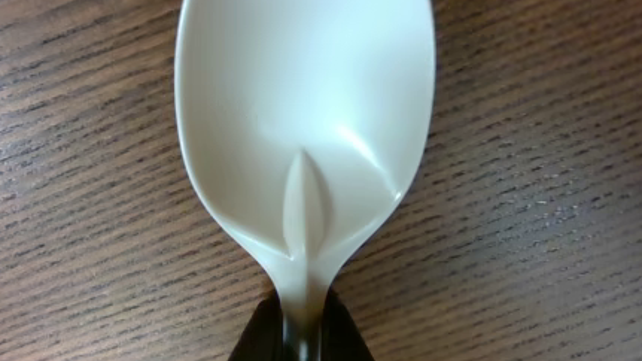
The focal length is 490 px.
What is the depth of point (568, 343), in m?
0.10
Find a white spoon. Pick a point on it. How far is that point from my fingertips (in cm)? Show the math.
Where the fingertips would meet: at (299, 323), depth ~ 9.5 cm
White spoon: at (303, 66), depth ~ 7.7 cm
Ahead = object depth - fingertip depth = 7.7 - 9.5 = -1.8 cm
Right of the fingertips ~ 0.1 cm
Down from the fingertips ~ -4.8 cm
Distance = sqrt(ahead**2 + right**2 + down**2) = sqrt((-1.8)**2 + 0.1**2 + (-4.8)**2) = 5.1 cm
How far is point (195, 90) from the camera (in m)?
0.08
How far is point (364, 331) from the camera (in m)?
0.10
